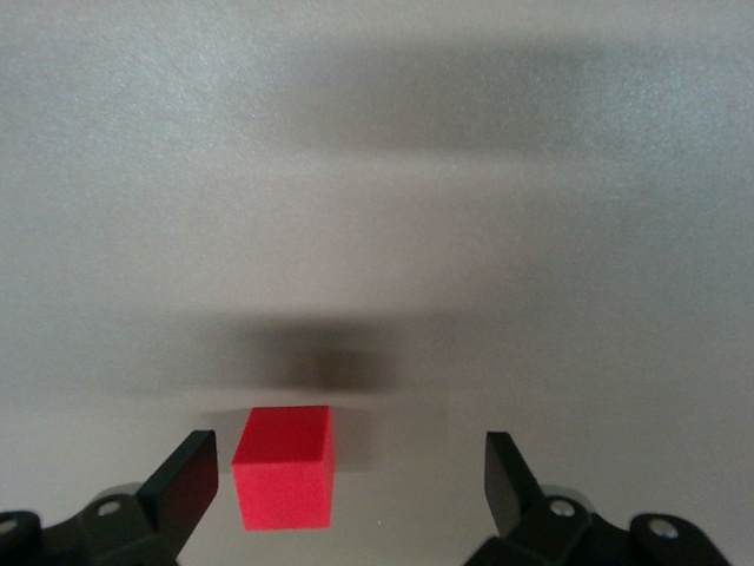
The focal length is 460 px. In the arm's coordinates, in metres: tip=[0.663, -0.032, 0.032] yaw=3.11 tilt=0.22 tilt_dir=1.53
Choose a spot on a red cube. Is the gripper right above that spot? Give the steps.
Red cube: at (283, 466)
Going straight down, the gripper lands at: (357, 404)
Offset right in the image ≈ -0.027 m
Offset up in the image ≈ -0.008 m
Image right, in the arm's axes = (cos(yaw), sin(yaw)) = (cos(3.11), sin(3.11)) = (-1.000, 0.032)
Image up, in the arm's axes = (-sin(yaw), cos(yaw)) = (-0.032, -1.000)
Move = offset right · image right + offset up · image up = -0.027 · (-1.000, 0.032) + (-0.008) · (-0.032, -1.000) = (0.027, 0.007) m
New position = tip + move = (0.663, -0.032) + (0.027, 0.007) = (0.690, -0.025) m
Length of the move = √(0.027² + 0.007²) = 0.028 m
Lined up (within 0.02 m)? 0.028 ≥ 0.02, so no
